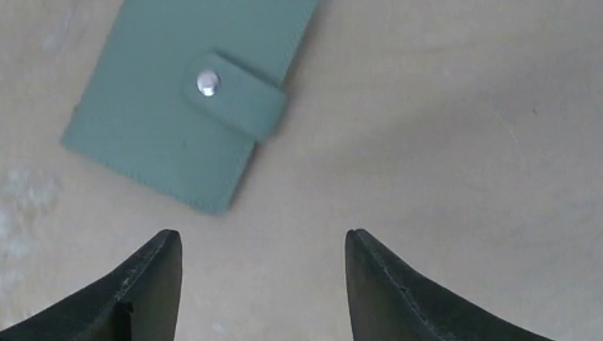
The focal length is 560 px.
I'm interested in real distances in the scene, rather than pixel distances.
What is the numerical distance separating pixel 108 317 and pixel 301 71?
0.170 meters

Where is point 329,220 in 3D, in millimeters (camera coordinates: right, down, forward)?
(11, 22, 237)

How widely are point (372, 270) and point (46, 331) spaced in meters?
0.062

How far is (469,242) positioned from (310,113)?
8.5cm

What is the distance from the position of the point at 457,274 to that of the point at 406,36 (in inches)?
4.01

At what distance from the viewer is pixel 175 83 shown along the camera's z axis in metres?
0.232

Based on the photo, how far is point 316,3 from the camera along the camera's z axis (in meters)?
0.230

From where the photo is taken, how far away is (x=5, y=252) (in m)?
0.245

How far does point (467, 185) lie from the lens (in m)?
0.234

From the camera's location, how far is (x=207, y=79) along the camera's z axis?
0.227 meters

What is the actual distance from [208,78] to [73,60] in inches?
2.71

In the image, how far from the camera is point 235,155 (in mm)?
232

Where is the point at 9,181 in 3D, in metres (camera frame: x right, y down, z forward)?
(-0.134, 0.005, 0.246)

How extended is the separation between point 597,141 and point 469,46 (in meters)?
0.064

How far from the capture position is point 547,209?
0.231 m

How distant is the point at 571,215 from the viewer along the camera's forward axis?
231 millimetres

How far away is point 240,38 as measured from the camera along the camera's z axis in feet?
0.762

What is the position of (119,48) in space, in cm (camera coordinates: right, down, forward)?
(-7.9, -5.3, 23.6)
